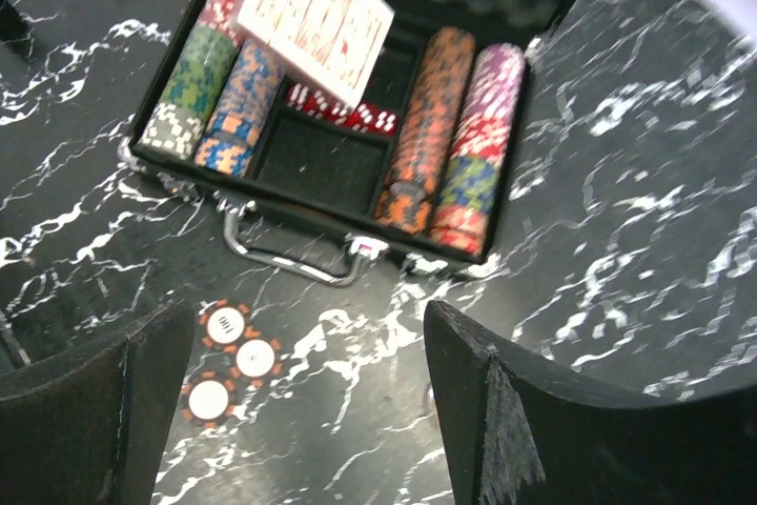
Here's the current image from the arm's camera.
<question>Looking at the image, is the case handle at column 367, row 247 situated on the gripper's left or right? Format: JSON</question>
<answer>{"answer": "right"}</answer>
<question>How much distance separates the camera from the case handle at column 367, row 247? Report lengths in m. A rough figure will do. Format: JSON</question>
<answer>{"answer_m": 0.34}</answer>
